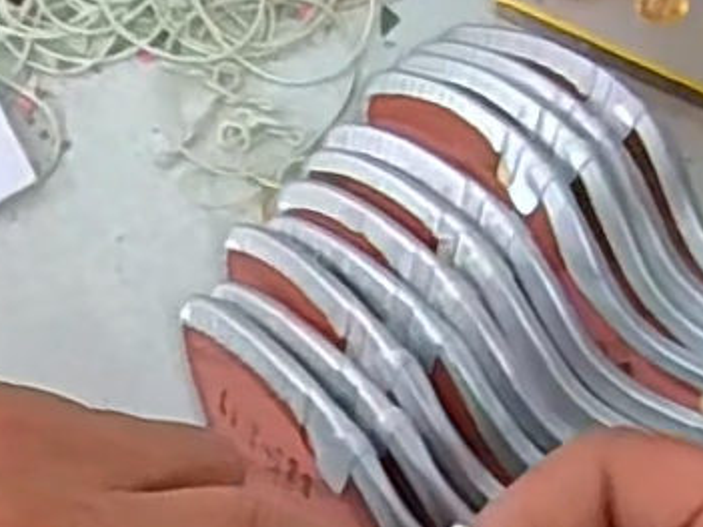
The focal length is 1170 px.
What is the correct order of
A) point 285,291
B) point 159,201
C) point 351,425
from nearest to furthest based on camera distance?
point 351,425
point 285,291
point 159,201

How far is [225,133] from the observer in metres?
0.456

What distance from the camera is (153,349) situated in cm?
44.7

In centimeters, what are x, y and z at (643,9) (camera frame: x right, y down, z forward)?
(11.2, -9.8, 43.7)

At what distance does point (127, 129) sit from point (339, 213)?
0.110 meters

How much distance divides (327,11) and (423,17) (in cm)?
3.8

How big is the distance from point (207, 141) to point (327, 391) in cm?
13.4

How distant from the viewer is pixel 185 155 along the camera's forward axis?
457 mm

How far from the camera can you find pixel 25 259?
1.511 feet

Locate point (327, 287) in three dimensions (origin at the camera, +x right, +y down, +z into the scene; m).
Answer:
(-0.007, 0.008, 0.382)

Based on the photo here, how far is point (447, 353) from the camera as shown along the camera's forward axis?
363 millimetres

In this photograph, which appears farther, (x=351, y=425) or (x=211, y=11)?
(x=211, y=11)

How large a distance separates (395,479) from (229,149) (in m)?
0.159

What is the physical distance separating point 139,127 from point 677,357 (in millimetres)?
224

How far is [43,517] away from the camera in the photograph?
21.9cm

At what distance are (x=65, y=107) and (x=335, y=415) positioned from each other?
186 mm

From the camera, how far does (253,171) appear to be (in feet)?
1.485

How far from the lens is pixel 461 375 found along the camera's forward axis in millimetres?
362

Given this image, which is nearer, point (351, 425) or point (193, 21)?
point (351, 425)

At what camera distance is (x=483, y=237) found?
1.223 ft

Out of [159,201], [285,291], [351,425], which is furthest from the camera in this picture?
[159,201]

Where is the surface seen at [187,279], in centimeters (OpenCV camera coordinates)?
(-6.0, 0.6, 44.9)

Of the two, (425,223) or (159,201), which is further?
(159,201)
